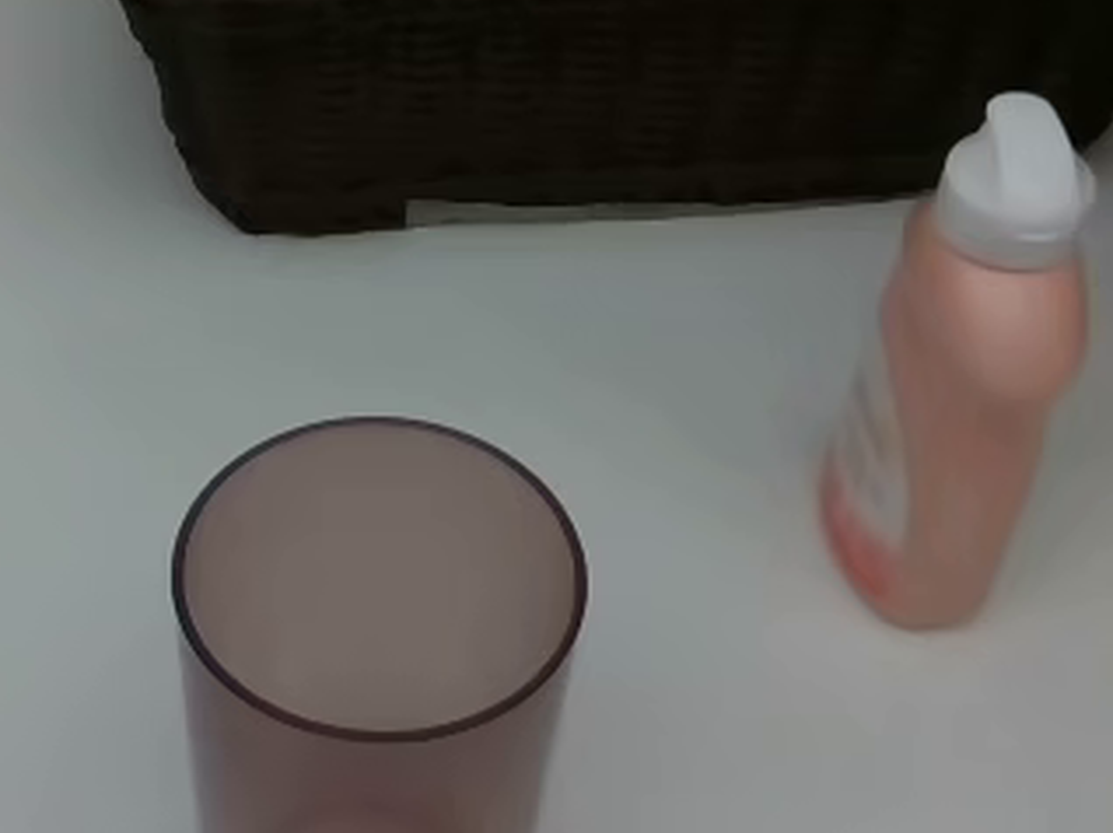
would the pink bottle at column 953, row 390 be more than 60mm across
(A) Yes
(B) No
B
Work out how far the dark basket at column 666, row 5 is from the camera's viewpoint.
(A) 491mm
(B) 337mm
A
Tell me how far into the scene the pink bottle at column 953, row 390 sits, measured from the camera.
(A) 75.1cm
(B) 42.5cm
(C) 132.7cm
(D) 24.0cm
B
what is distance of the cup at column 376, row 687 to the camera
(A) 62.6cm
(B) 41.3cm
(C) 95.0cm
B
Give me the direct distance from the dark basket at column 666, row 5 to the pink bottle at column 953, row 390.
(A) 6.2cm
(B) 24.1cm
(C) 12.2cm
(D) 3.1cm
C
